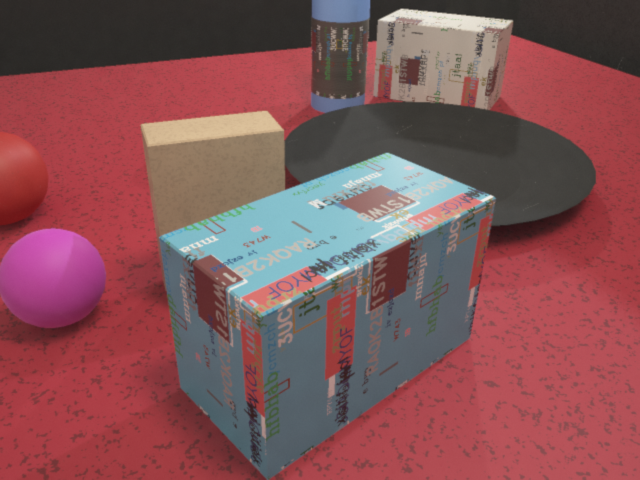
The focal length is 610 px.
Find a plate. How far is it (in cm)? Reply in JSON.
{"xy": [453, 150], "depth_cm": 50.2}
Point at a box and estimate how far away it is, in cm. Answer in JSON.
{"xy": [441, 58], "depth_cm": 58.3}
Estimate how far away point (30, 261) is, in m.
0.280
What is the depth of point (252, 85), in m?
0.660
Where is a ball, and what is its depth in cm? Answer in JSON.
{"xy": [52, 278], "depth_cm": 28.0}
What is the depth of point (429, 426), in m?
0.256
